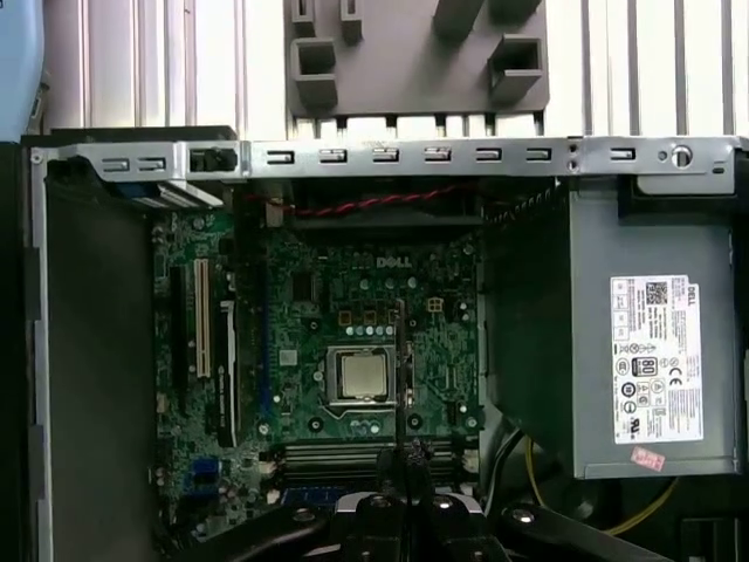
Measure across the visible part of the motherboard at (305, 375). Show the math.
Physical size ≈ 24.3 cm
Endpoints: (157, 375), (478, 375)
Apparent size = 478 - 157 = 321 px
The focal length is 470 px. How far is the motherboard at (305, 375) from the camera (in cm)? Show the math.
Distance = focal length × physical size / apparent size = 470 × 24.3 / 321 = 35.6 cm
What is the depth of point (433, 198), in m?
0.210
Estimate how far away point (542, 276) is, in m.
0.249
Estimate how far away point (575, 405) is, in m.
0.214
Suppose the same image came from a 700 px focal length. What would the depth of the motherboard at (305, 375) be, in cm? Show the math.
Distance = focal length × physical size / apparent size = 700 × 24.3 / 321 = 53.0 cm
